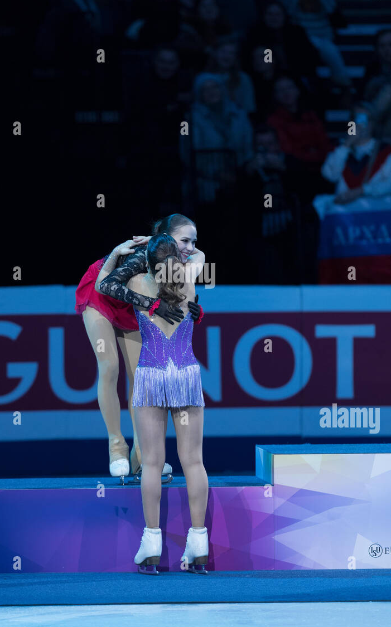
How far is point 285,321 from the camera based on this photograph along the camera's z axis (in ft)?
47.7

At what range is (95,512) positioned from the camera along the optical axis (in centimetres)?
941

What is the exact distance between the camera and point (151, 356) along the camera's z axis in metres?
8.91

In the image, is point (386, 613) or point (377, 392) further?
point (377, 392)

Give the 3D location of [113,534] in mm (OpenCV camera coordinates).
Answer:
(-396, 1070, 9412)

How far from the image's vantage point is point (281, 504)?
9.49 m

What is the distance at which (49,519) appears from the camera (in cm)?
941

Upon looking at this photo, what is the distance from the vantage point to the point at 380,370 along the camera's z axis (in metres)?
14.7

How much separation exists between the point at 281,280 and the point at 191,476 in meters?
6.49

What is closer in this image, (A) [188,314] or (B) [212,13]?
(A) [188,314]

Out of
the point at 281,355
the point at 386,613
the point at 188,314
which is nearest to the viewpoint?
the point at 386,613

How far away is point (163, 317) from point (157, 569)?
1.21 m

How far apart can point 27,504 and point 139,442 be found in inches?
28.1

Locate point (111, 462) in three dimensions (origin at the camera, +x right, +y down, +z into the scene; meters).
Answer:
(-0.43, 0.78, 10.12)

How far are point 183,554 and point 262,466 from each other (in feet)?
3.80

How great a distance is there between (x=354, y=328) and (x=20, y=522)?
5656 mm

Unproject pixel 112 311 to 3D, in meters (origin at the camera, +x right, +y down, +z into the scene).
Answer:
(-0.43, -0.01, 10.11)

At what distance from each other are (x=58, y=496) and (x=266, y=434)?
5215 millimetres

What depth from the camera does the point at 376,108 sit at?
16.7m

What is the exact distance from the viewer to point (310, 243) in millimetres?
15470

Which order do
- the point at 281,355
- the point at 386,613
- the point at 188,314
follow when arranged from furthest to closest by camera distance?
the point at 281,355 > the point at 188,314 > the point at 386,613

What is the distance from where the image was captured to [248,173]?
15.6 meters

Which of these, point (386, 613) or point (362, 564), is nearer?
point (386, 613)
